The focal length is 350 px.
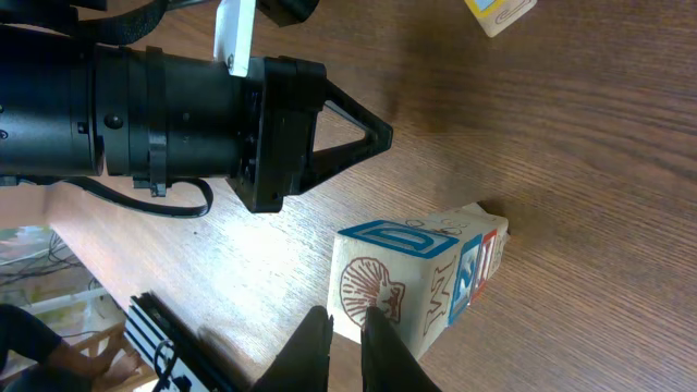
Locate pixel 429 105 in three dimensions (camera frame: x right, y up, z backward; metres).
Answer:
(0.056, 0.060, -0.236)

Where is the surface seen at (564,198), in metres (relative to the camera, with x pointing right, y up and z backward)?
(0.124, -0.002, -0.198)

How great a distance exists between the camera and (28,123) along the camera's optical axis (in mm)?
124

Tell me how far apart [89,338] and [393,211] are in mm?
1740

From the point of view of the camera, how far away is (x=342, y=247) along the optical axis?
0.335ft

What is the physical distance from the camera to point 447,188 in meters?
0.233

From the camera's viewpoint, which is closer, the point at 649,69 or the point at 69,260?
the point at 649,69

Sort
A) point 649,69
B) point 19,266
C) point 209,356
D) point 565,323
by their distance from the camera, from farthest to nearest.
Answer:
point 19,266, point 209,356, point 565,323, point 649,69

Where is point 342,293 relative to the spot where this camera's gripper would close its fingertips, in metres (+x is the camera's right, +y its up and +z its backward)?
(-0.001, 0.007, -0.006)

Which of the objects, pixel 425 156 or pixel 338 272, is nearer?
pixel 338 272

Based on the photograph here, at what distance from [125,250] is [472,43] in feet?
1.557

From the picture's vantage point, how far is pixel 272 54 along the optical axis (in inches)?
12.07

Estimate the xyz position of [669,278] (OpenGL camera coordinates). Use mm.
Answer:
(162, -42, -176)

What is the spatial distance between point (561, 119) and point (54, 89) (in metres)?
0.236

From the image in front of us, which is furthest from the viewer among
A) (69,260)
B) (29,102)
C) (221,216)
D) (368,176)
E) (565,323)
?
(69,260)

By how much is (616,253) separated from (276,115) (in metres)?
0.189

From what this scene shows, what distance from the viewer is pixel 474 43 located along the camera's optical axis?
21.8 centimetres

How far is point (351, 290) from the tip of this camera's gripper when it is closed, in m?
0.010

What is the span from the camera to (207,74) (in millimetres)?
155

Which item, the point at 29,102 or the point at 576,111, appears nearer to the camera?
the point at 29,102

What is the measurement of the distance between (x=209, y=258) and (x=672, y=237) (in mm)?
365

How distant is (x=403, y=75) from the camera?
24.4 cm

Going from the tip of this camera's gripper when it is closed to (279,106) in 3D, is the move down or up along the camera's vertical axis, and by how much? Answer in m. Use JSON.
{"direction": "up", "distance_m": 0.071}

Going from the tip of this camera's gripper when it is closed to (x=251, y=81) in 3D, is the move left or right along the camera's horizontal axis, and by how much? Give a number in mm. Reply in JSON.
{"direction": "left", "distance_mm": 40}

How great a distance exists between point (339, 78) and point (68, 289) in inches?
86.37

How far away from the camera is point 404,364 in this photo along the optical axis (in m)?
0.063

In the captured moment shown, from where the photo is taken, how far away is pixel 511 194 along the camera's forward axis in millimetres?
212
